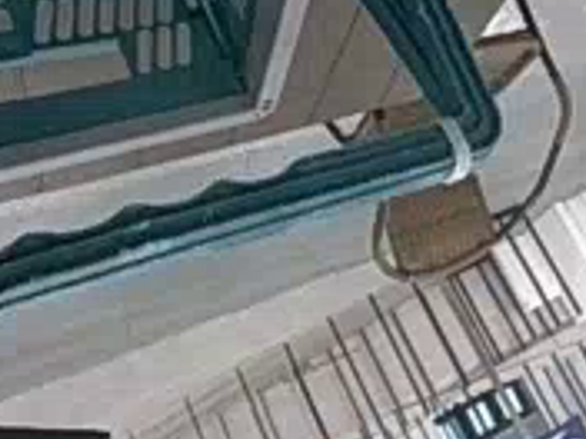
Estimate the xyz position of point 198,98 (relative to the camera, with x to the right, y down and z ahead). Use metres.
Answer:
(-0.043, -0.058, 0.355)

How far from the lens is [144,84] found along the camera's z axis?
0.35 meters

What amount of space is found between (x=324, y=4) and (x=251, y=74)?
0.26m

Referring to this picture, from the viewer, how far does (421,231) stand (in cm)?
180.5

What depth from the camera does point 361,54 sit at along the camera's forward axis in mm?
670

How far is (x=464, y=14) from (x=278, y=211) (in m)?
0.56

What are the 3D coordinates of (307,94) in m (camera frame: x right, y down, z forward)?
(0.016, -0.120, 0.701)

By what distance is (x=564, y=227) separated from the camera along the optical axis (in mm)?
5077

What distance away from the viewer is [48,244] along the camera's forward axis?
156 mm

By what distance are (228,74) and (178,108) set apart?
32 millimetres

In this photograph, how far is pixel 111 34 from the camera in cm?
36.4

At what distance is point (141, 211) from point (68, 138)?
0.19 m

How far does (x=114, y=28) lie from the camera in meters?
0.37

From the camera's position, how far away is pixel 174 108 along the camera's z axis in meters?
0.35

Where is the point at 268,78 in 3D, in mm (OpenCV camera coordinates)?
(-10, -64, 332)

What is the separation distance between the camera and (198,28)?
14.83 inches
